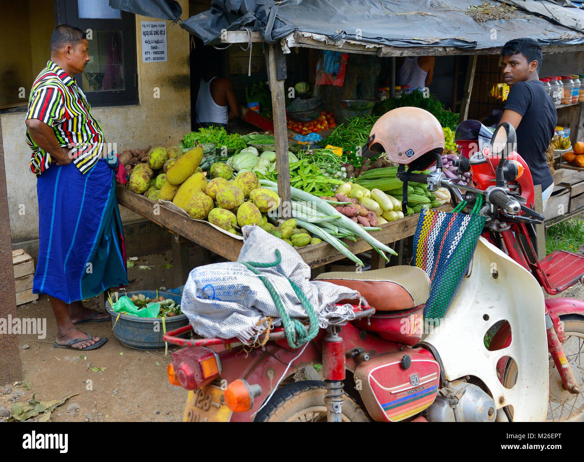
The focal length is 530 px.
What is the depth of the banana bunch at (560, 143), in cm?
765.2
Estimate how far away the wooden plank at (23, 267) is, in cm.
497.7
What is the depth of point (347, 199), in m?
4.473
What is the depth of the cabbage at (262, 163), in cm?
498.4
